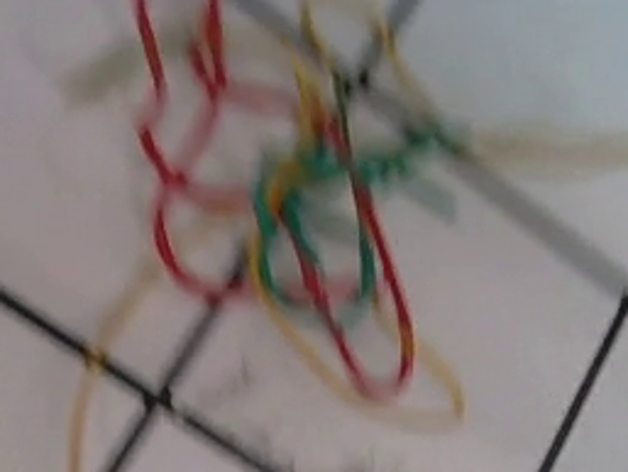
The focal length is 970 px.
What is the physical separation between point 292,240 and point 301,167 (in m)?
0.020

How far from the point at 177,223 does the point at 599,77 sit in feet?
0.448

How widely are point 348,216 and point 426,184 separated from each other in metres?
0.025

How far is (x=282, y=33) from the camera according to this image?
0.856 feet

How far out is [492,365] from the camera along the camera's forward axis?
262mm

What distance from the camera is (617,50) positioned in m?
0.300

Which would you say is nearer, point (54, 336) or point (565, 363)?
point (54, 336)

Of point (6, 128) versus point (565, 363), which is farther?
point (565, 363)

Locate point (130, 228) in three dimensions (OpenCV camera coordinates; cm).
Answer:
(-4.5, -0.2, 23.4)

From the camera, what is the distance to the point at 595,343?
27.5 centimetres

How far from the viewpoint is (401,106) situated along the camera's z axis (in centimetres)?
26.9

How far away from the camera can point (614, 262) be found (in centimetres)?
28.4

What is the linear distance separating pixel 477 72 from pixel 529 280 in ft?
0.195

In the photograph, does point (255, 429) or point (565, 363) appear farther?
point (565, 363)

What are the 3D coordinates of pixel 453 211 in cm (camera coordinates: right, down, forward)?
(3.7, -0.6, 26.8)

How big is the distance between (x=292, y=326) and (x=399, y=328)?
30mm

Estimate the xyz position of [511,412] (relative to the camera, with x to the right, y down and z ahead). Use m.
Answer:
(0.053, 0.047, 0.261)

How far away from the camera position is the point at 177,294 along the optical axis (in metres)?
0.234

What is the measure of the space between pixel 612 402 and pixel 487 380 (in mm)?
40

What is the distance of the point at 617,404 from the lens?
0.273 metres

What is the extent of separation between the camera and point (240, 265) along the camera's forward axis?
242mm
